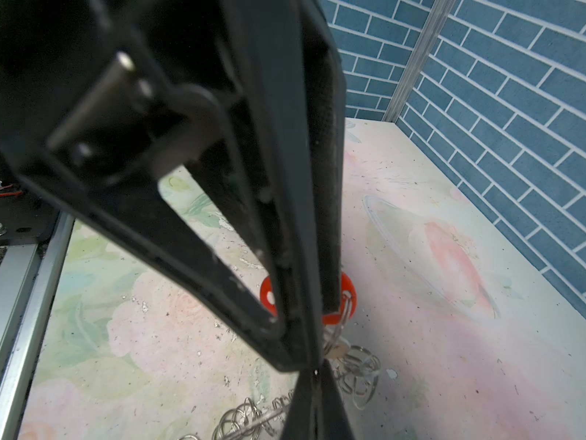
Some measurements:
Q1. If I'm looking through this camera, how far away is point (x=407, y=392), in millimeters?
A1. Approximately 251 millimeters

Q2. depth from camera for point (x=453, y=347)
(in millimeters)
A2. Approximately 298 millimeters

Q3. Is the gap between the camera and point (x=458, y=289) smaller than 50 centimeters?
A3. Yes

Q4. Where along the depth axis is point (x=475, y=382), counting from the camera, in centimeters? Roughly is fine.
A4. Approximately 27 centimeters

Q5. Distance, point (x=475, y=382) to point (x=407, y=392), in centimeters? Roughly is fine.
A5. Approximately 10 centimeters

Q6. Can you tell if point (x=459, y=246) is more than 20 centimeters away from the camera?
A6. Yes

